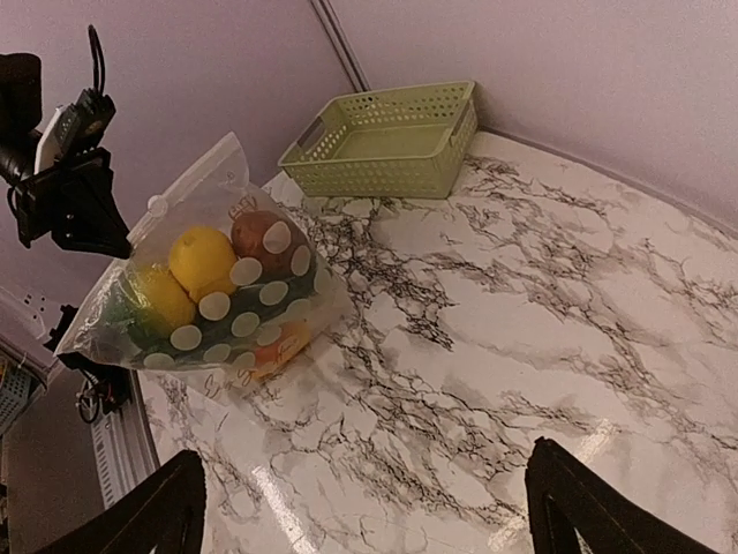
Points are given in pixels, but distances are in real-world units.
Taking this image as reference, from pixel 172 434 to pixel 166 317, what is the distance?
275mm

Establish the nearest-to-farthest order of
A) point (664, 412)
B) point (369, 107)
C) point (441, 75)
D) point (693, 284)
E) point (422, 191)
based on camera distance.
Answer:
point (664, 412)
point (693, 284)
point (422, 191)
point (441, 75)
point (369, 107)

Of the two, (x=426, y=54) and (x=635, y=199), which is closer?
(x=635, y=199)

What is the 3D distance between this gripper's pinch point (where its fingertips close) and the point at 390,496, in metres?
0.284

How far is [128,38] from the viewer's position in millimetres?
562

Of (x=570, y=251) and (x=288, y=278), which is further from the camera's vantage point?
(x=570, y=251)

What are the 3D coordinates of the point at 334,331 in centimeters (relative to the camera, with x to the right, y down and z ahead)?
(-2.9, 7.0, 47.9)

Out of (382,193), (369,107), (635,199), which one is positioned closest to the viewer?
(635,199)

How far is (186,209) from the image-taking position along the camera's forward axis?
275 millimetres

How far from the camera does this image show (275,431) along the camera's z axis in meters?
0.423

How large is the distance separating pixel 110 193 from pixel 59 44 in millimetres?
519

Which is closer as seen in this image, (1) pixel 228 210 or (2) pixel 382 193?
(1) pixel 228 210

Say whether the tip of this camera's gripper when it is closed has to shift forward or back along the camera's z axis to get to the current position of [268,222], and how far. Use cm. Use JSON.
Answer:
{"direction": "forward", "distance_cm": 21.9}

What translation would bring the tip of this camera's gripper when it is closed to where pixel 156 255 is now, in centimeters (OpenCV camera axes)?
(-16.0, -6.6, 19.1)

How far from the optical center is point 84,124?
215 millimetres

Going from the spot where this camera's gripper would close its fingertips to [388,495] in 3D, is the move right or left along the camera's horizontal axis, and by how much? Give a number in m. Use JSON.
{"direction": "right", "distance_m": 0.026}

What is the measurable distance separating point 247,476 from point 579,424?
0.350m

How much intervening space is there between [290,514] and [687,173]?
59.4 cm

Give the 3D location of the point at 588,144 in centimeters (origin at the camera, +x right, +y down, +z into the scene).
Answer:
(32.1, -18.0, 47.2)

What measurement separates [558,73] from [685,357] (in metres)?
0.376

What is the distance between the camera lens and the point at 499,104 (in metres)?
0.569

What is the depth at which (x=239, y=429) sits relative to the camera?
442 millimetres

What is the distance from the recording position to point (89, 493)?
46.2 cm

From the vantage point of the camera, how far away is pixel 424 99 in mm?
637

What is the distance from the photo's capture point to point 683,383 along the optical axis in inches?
10.67

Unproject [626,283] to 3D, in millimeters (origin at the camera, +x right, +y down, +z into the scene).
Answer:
(284, 10, 357)

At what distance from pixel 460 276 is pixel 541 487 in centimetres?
37.4
